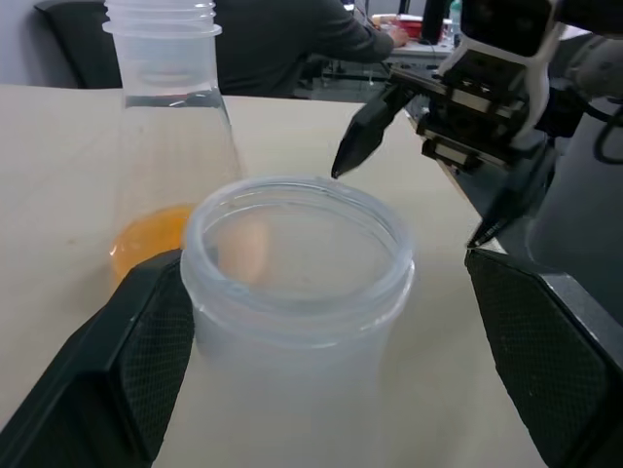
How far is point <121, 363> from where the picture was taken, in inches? 2.3 in
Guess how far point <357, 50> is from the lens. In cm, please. 96.5 cm
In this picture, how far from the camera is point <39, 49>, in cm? 78.0 cm
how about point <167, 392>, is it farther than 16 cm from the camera no
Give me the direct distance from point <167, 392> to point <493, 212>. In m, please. 0.163 m
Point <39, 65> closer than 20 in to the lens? no
